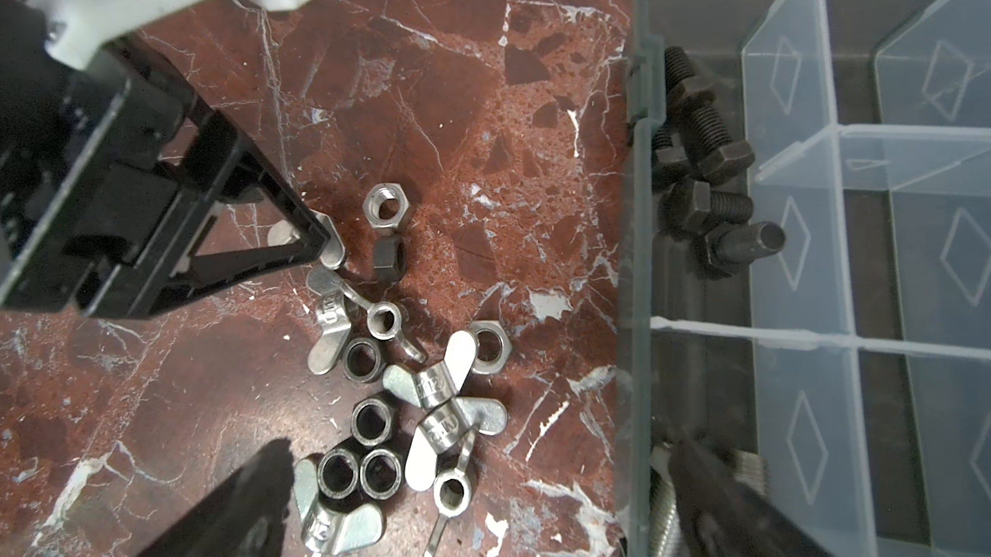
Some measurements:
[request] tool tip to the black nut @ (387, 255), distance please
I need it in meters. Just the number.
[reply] 0.11
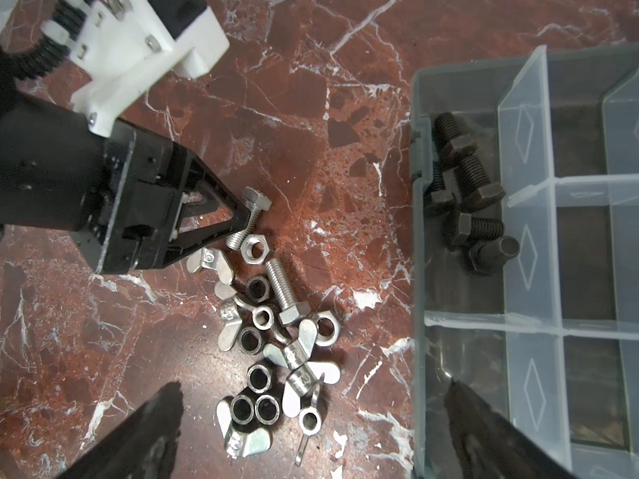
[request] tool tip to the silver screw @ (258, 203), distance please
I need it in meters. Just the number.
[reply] 0.15
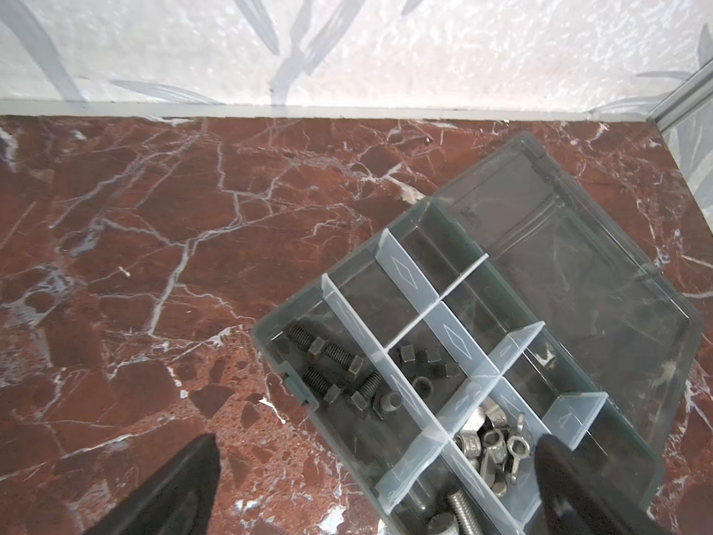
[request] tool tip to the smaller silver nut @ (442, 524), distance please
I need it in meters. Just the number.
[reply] 0.20
